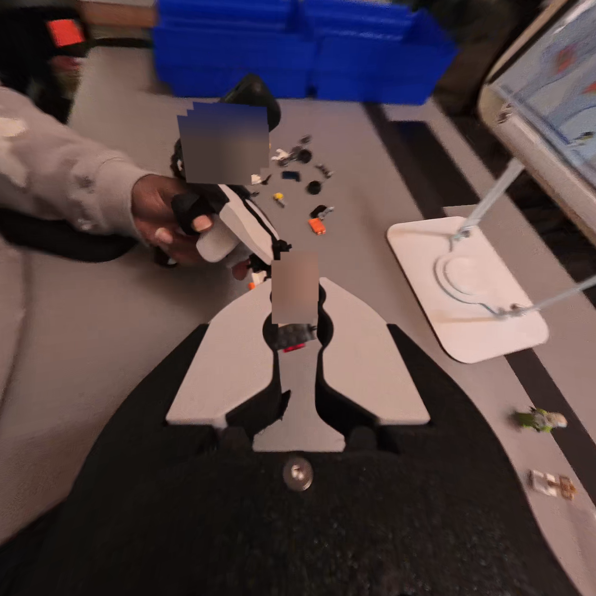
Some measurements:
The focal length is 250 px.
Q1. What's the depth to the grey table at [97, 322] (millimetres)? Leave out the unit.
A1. 279

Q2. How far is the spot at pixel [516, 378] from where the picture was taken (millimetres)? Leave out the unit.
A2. 310

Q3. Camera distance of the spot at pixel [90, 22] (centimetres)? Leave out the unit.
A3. 50.8

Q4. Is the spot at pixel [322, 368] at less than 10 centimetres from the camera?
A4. yes

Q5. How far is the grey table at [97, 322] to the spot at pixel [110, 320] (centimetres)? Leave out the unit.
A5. 1.3

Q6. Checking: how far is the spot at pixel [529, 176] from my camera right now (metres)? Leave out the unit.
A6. 1.761

